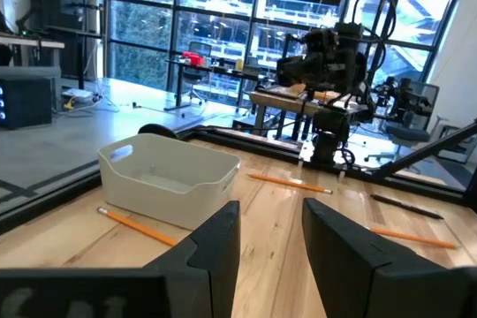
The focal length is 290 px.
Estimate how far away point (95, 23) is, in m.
4.157
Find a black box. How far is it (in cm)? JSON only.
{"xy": [22, 100], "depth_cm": 286.1}
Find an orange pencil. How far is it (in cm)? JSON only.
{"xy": [427, 241], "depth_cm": 48.5}
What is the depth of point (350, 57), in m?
0.524
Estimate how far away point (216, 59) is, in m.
4.225
